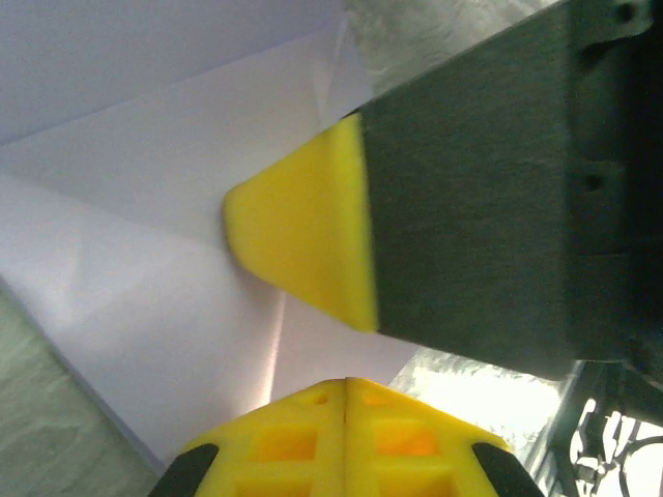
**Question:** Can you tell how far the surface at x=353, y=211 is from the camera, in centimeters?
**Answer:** 6.2 cm

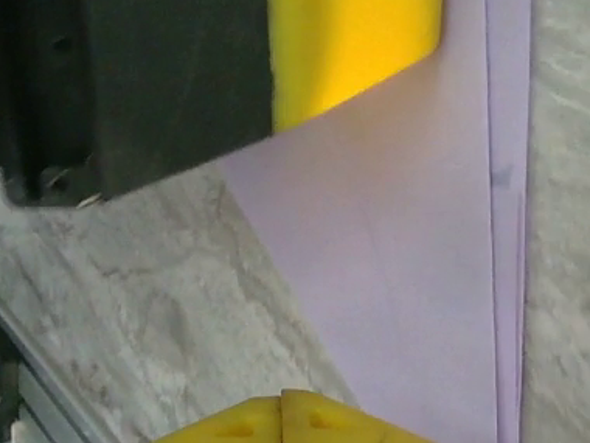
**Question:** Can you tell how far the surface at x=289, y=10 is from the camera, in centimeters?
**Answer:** 9.3 cm

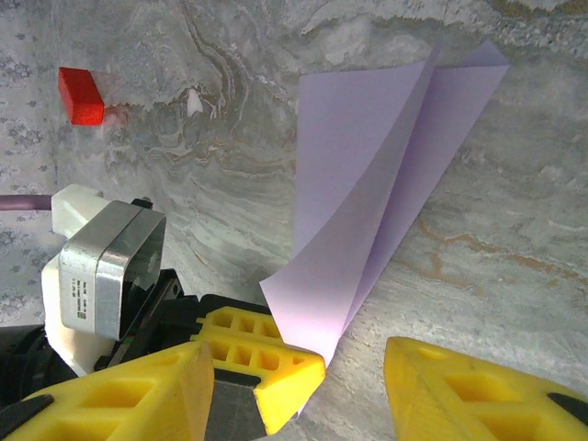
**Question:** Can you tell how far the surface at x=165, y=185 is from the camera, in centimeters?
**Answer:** 30.0 cm

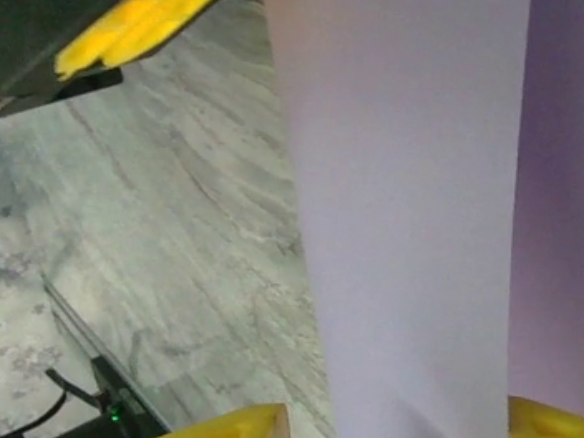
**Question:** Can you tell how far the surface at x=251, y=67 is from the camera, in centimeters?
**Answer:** 17.7 cm

